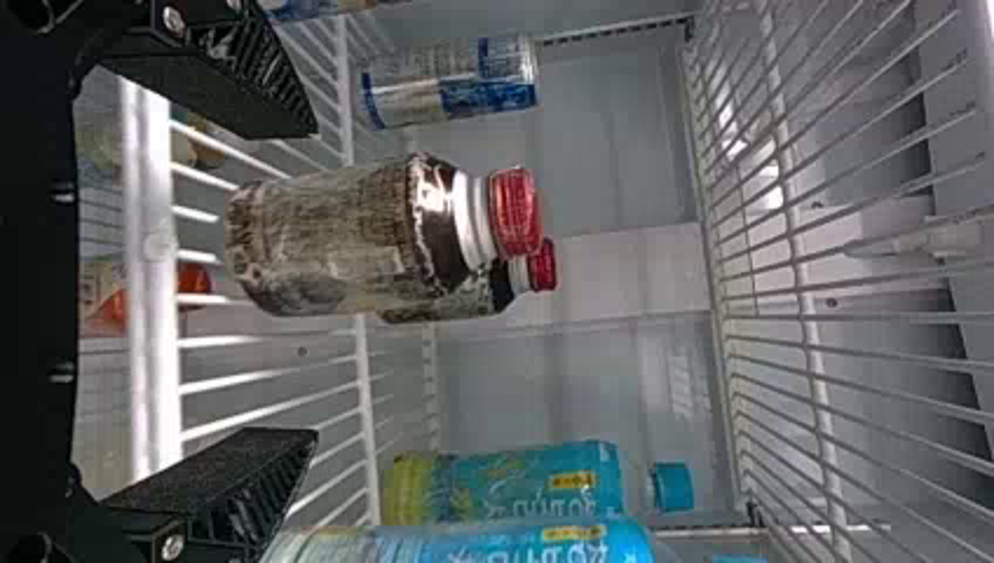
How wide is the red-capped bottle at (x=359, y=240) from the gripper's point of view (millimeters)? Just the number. 60
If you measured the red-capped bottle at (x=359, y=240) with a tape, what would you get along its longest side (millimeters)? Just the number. 128
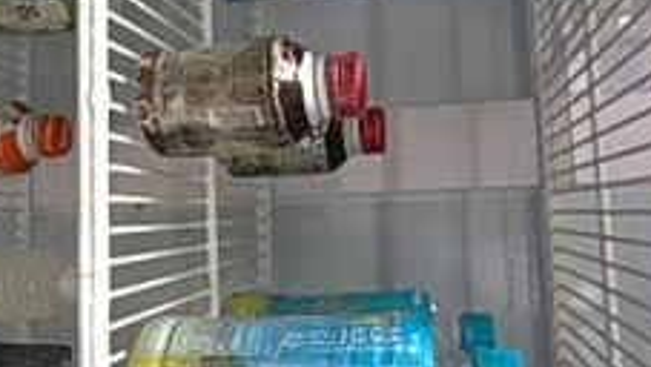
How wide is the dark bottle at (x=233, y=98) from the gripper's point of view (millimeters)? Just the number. 57
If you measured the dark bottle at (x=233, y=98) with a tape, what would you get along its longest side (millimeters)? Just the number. 129
